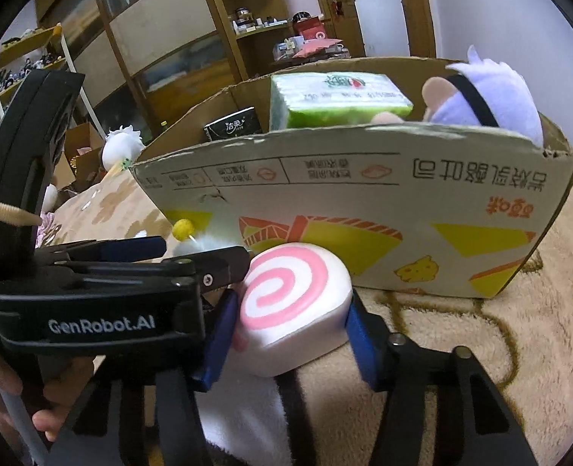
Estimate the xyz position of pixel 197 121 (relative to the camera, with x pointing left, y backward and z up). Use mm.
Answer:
(81, -183, 100)

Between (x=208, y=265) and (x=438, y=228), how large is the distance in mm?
100

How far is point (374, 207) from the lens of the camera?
0.087 m

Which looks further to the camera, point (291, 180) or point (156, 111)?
point (156, 111)

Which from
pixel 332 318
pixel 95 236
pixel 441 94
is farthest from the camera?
pixel 95 236

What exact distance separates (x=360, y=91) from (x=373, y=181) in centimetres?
3.6

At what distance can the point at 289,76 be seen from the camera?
0.073 meters

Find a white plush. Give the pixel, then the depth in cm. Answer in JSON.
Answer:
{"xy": [122, 141], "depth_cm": 81.3}

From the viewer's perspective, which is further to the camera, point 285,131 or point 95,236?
point 95,236

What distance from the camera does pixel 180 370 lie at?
0.202ft

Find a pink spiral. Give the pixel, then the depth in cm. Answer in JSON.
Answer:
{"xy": [291, 297], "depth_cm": 10.2}

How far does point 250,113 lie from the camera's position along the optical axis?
7.47 inches

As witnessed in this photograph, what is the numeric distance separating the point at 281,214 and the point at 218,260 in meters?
0.037

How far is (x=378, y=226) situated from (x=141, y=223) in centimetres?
32.0

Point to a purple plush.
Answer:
(485, 92)

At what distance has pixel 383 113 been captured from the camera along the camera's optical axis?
72 millimetres

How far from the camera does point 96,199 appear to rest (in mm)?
467

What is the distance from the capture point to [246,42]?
102.9 cm

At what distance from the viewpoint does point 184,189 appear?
0.123 m

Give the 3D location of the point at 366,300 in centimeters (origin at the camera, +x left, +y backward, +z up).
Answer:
(-5.1, -13.8, -4.3)
